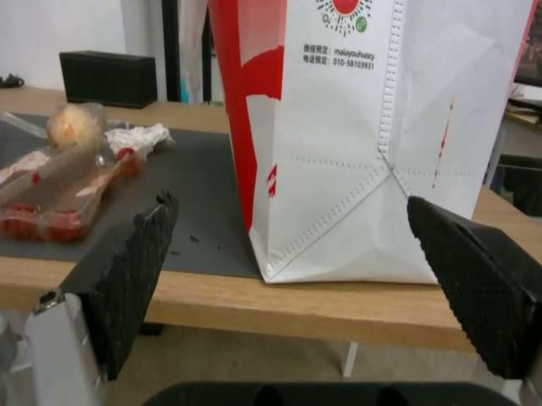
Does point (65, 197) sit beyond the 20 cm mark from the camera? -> yes
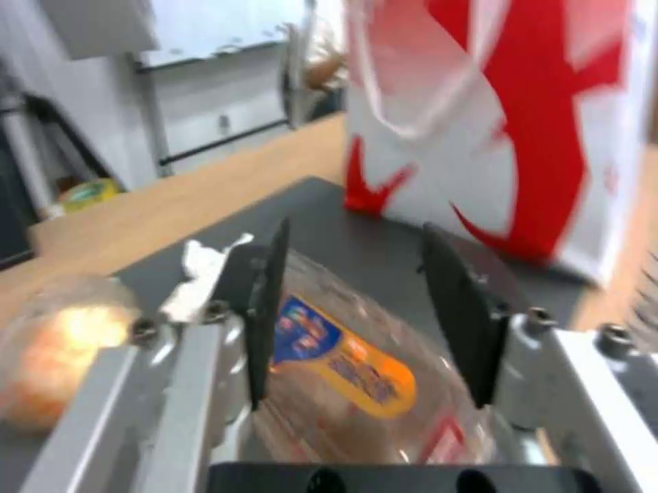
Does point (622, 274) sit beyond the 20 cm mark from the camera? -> yes
